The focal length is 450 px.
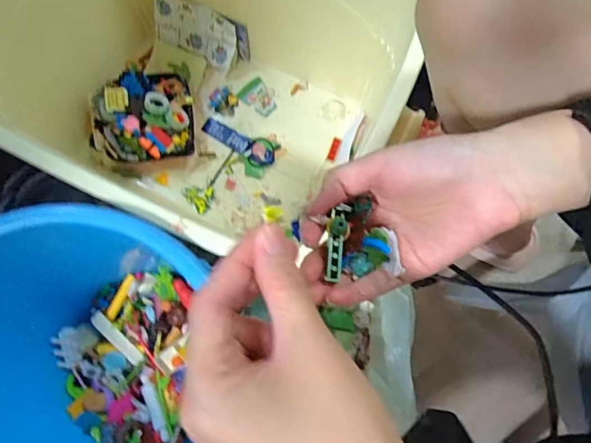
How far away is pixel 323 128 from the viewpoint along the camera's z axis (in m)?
0.754

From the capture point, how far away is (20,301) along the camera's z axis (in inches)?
23.69

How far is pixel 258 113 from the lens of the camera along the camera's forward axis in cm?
76.7

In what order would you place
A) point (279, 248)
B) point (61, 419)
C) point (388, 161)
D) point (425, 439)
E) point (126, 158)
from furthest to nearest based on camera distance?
1. point (126, 158)
2. point (61, 419)
3. point (388, 161)
4. point (425, 439)
5. point (279, 248)

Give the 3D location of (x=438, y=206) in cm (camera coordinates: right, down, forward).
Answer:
(8.4, -0.9, 26.1)

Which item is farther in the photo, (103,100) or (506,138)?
(103,100)

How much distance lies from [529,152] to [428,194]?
56 millimetres

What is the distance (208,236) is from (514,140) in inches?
11.18

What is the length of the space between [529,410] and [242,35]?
0.731 meters

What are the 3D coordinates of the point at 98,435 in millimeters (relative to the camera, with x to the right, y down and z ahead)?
(-272, 295, 618)

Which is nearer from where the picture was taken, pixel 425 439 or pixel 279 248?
pixel 279 248

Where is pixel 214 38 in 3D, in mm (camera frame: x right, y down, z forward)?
(-134, -302, 738)

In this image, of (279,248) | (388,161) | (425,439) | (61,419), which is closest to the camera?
(279,248)

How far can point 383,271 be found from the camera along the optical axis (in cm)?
27.9

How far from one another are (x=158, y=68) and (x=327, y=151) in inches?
12.95

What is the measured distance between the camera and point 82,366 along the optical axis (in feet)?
2.160

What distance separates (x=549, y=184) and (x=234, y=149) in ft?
1.887

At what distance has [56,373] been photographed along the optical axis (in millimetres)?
640

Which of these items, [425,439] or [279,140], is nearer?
[425,439]

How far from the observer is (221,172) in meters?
0.749

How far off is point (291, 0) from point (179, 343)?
501mm

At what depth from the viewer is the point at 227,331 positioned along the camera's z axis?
183 mm

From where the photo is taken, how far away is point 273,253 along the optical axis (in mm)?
197
